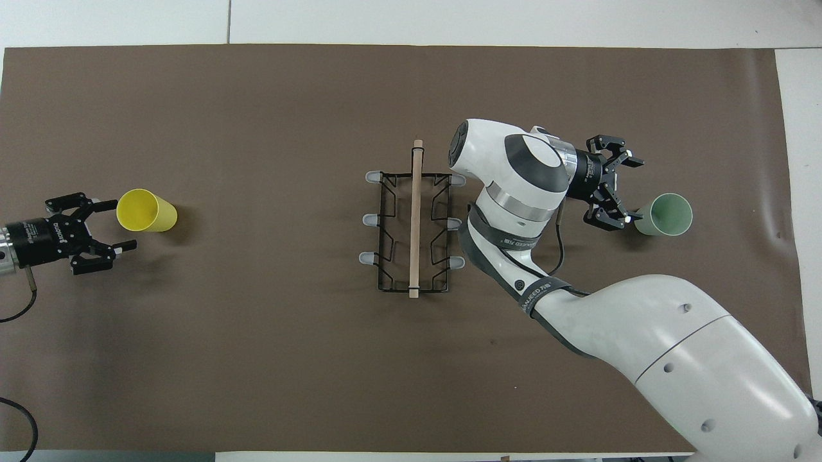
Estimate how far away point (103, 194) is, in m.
0.868
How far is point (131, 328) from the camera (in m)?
0.835
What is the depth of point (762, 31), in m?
0.912
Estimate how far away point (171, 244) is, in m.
0.848
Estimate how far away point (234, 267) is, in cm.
84.5
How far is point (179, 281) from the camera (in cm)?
84.3
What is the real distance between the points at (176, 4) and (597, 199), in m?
0.917
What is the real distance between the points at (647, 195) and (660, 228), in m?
0.074
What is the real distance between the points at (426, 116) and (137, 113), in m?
0.581
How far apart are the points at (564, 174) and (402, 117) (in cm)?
43.4
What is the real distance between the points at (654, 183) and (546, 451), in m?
0.556
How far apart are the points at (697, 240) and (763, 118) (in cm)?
29.0
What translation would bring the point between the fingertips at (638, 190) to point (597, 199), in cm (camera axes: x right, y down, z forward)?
-8.8, 1.9, -4.9
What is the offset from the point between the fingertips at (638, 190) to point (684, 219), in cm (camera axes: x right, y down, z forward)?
11.7, 4.6, 6.5
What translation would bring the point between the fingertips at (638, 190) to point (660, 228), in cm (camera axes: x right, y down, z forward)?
9.1, 6.2, 9.5
